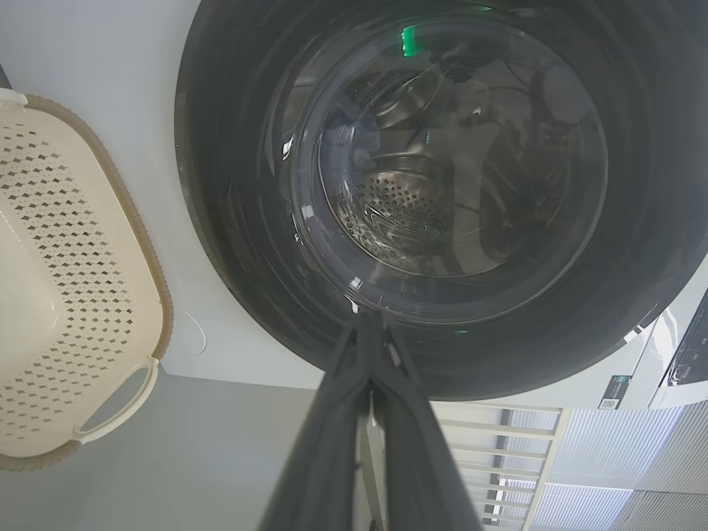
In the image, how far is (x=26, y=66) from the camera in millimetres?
338

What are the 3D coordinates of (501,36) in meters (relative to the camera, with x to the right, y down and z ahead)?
(0.109, -0.169, 0.252)

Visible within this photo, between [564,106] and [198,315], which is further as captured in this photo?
[198,315]

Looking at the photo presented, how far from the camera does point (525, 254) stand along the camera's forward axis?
348mm

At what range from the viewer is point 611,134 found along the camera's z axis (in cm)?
26.0

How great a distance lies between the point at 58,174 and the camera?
0.355 meters

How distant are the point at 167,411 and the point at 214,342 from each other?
0.191 metres

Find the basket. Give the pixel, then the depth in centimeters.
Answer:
[94,244], 40.0 centimeters

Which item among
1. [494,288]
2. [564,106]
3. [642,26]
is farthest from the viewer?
[494,288]

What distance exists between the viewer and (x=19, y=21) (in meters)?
0.316

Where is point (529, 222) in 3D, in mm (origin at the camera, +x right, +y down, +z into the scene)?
(172, -42, 340)

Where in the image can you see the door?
(217, 221)

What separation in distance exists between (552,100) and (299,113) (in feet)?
0.703

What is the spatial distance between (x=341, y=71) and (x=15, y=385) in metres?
0.444

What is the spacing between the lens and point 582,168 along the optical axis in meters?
0.299

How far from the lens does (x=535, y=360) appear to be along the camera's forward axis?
0.353 m

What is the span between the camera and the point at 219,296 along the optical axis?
450mm

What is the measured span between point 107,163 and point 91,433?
0.248 meters

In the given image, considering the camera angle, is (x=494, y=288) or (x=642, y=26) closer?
(x=642, y=26)
